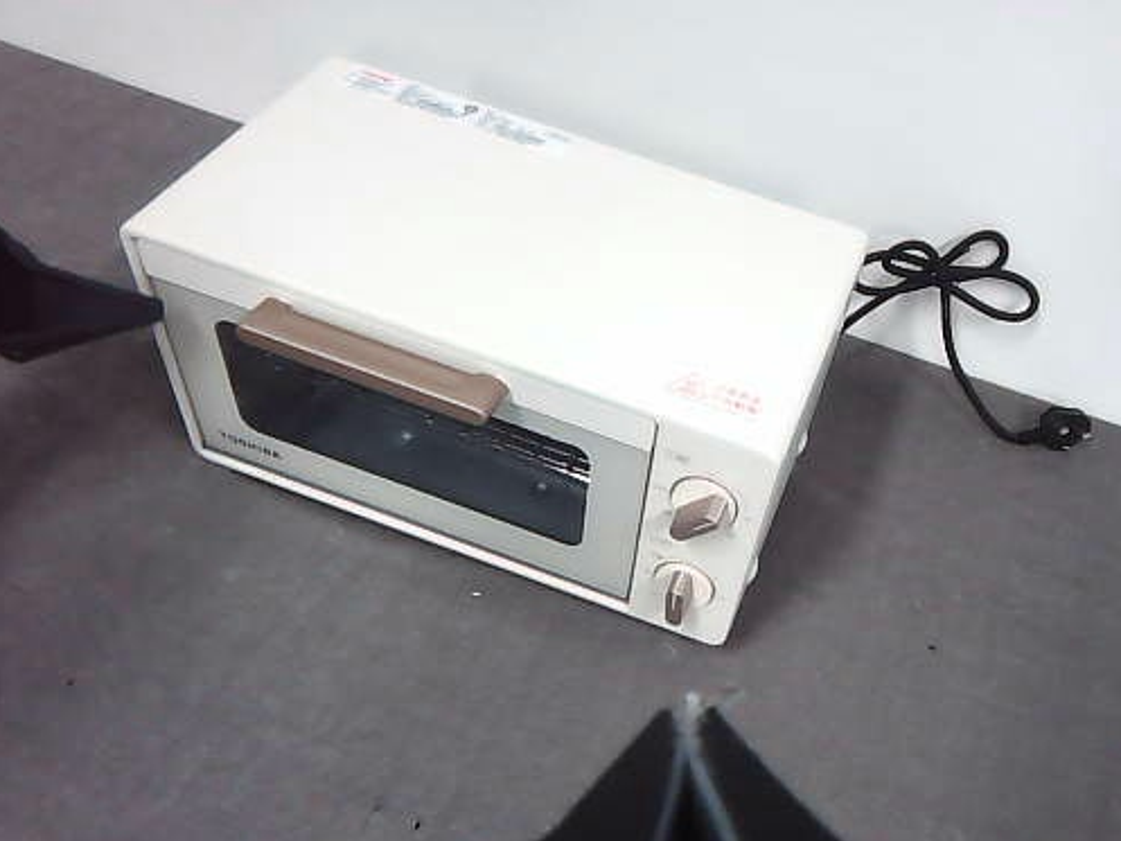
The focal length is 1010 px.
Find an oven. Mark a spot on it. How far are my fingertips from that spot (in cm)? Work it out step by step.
Where the fingertips would meet: pixel (698, 782), depth ≈ 12.3 cm
Oven: pixel (535, 226), depth ≈ 57.6 cm
Forward = object depth - fingertip depth = 57.6 - 12.3 = 45.3 cm
Right of the fingertips ≈ -8.9 cm
Down from the fingertips ≈ -20.6 cm
Total distance = √(forward² + right² + down²) = √(45.3² + (-8.9)² + (-20.6)²) = 50.6 cm
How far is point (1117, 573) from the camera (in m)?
0.761
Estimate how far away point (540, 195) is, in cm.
59.5
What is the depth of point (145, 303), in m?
0.551
